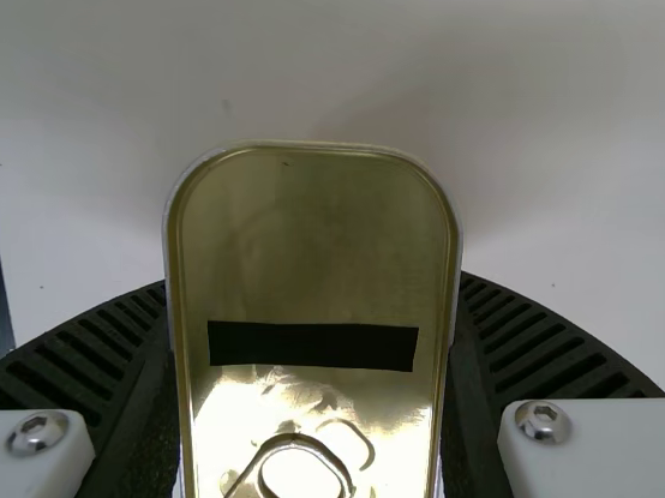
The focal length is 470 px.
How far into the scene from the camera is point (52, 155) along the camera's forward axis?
0.16 metres

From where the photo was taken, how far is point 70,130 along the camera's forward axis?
0.15 metres

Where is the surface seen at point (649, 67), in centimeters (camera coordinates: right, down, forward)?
(9.8, -5.6, 14.0)

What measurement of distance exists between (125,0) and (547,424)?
0.16 m

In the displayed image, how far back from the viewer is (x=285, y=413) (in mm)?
94

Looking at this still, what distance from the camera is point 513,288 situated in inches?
6.22

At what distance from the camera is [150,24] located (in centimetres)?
14.6

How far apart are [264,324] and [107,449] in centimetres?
3.3

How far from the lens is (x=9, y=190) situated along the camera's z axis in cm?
16.0

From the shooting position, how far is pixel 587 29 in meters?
0.14

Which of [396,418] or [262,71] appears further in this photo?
[262,71]

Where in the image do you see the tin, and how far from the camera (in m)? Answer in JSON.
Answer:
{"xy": [316, 229], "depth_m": 0.088}

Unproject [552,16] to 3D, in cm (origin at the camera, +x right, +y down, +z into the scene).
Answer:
(6.6, -7.0, 13.9)

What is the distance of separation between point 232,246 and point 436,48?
96mm

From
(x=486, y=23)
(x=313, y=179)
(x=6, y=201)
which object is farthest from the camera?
(x=6, y=201)

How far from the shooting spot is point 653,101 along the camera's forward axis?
14.2 centimetres

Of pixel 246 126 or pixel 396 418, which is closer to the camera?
pixel 396 418

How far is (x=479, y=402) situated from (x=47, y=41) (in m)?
0.16
